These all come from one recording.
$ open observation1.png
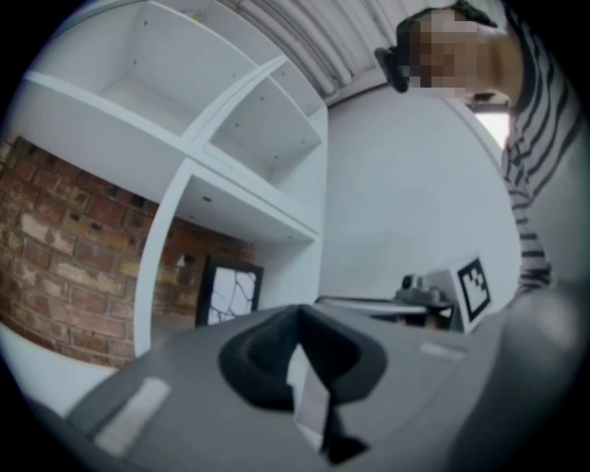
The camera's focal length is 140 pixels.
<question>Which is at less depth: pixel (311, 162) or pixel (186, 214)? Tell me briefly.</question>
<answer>pixel (186, 214)</answer>
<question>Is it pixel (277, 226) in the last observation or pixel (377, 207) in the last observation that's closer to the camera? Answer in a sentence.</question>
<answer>The nearer one is pixel (277, 226) in the last observation.</answer>
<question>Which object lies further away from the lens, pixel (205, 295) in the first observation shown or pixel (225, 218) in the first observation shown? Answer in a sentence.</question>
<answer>Pixel (225, 218) in the first observation shown is further away.</answer>
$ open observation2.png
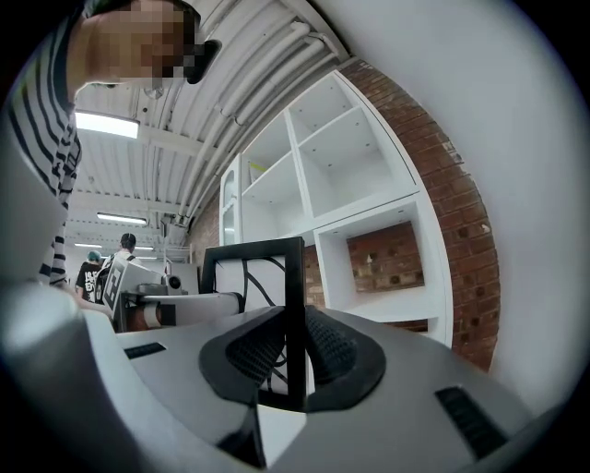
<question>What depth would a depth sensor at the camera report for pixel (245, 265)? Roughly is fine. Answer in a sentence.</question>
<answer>That's 0.13 m.</answer>
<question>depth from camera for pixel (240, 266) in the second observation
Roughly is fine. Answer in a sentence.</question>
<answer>It's about 0.13 m away.</answer>
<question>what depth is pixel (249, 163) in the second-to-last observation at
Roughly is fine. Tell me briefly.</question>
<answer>0.47 m or so.</answer>
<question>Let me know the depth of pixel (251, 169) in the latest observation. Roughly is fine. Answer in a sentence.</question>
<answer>It's 0.82 m away.</answer>
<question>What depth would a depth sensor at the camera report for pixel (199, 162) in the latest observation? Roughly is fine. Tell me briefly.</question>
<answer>1.41 m from the camera.</answer>
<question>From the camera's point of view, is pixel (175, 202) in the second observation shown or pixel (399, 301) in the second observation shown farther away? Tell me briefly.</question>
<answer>Pixel (175, 202) in the second observation shown, by depth.</answer>
